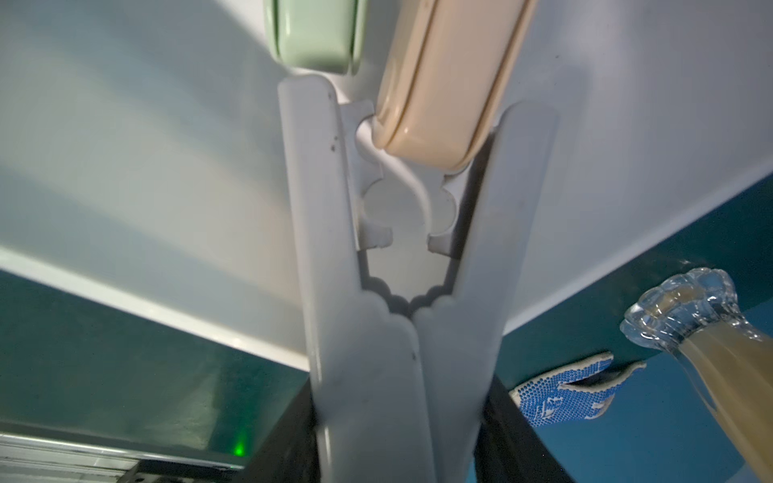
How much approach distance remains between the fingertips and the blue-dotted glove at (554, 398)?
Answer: Roughly 14.1 centimetres
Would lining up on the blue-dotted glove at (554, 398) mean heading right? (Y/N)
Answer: Y
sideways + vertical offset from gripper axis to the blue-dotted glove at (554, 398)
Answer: 19.1 centimetres right and 21.2 centimetres down
